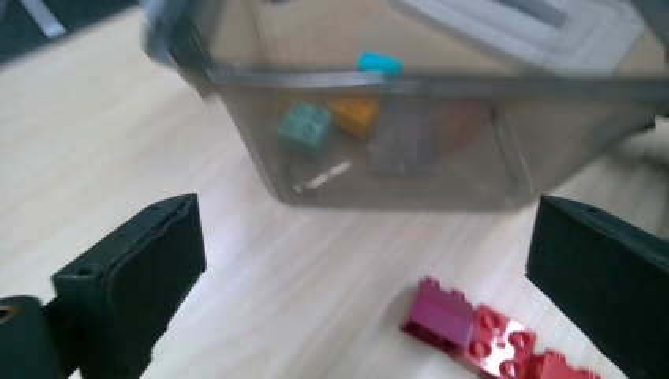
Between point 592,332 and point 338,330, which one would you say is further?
point 338,330

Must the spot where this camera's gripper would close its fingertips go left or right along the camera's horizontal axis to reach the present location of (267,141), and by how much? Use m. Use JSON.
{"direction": "left", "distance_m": 0.043}

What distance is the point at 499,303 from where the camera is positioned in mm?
210

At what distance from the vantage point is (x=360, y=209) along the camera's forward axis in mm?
243

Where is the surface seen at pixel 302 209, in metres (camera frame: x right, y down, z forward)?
(-0.023, 0.014, 0.242)

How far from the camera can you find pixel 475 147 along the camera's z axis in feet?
0.554

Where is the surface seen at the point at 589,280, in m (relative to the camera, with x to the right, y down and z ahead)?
(0.056, 0.020, 0.075)

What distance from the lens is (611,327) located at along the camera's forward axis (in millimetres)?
70

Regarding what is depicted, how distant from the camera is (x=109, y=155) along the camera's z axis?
26.6cm

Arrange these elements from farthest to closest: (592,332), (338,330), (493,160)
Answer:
(338,330), (493,160), (592,332)

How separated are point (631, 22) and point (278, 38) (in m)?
0.224

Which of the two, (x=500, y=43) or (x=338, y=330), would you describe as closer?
(x=338, y=330)

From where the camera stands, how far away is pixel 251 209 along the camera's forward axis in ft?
0.794

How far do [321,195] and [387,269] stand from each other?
0.064 m

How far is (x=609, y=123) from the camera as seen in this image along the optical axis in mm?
153

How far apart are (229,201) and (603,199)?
27.3cm

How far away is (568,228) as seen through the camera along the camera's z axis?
0.080 meters

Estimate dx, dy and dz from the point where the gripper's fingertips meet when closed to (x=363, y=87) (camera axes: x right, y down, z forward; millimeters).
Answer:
(1, -44, 11)

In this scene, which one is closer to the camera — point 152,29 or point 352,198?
point 152,29

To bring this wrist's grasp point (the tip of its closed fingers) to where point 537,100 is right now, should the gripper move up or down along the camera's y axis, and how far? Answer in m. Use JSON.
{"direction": "up", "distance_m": 0.040}

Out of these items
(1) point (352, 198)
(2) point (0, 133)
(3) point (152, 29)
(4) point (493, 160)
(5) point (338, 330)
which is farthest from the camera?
(2) point (0, 133)

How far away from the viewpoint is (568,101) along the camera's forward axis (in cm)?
12.5

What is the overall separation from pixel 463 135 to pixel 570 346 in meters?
0.145

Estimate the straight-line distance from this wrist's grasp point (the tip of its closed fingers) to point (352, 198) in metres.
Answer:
0.115

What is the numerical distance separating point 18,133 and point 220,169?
175 mm

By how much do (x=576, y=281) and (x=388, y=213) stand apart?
6.46 inches

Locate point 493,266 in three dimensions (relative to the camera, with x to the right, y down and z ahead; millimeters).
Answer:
(103, 50, 222)
